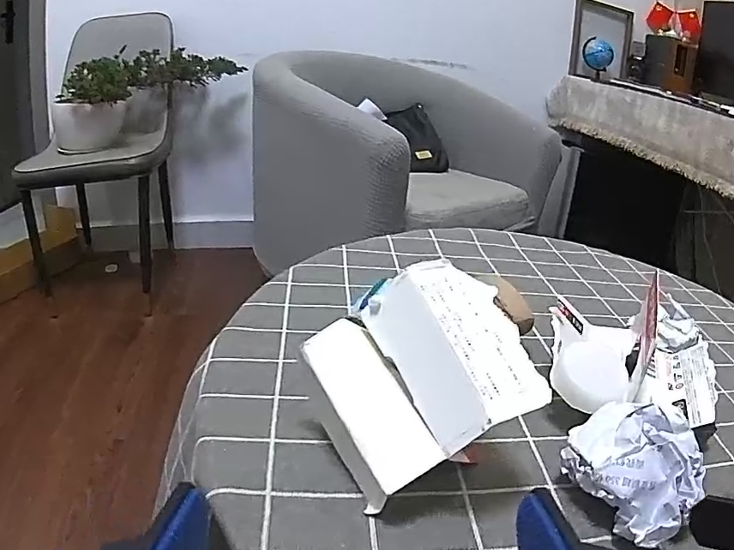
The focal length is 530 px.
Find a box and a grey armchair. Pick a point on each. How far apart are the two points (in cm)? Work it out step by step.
Box: at (407, 385), depth ~ 20.6 cm
Grey armchair: at (331, 172), depth ~ 99.8 cm
Offset in the image plane ~ 38.0 cm
Depth offset = 99.8 - 20.6 = 79.2 cm
Distance = sqrt(offset in the image plane**2 + depth offset**2) = sqrt(38.0**2 + 79.2**2) = 87.8 cm
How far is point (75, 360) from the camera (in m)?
1.151
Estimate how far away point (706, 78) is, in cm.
132.7
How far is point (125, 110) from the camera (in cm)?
124.8
